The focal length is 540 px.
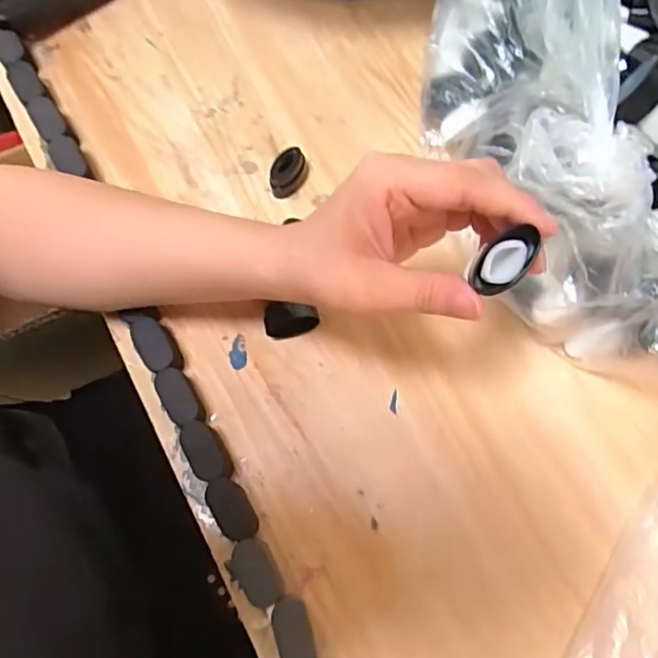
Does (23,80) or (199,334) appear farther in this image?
(23,80)

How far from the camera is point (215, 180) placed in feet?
1.314

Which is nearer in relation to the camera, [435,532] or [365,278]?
[365,278]

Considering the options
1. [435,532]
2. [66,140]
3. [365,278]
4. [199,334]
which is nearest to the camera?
[365,278]

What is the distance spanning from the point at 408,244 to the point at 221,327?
0.466 ft

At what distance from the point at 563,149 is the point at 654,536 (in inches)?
8.62

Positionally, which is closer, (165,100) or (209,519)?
(209,519)

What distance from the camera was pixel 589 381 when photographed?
0.326 metres

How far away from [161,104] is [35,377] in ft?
0.908

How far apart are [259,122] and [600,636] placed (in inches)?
15.86

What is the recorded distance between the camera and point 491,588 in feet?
0.940

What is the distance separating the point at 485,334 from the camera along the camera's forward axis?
13.42 inches

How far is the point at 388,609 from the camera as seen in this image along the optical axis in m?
0.286

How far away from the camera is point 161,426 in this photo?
1.108ft

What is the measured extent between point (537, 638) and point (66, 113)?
0.475 metres

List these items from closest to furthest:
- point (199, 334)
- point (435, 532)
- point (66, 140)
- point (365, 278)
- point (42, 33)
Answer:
point (365, 278) < point (435, 532) < point (199, 334) < point (66, 140) < point (42, 33)

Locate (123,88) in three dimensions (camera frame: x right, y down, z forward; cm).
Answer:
(-15.1, -17.8, 44.1)

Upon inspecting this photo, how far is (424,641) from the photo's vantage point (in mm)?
278

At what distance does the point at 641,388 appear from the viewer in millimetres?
321

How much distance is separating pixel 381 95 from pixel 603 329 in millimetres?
246

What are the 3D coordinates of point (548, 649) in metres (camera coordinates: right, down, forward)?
(0.121, 0.176, 0.269)

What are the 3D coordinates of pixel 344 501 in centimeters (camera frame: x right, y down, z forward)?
(1.0, 10.4, 31.1)

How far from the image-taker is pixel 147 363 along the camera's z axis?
335mm
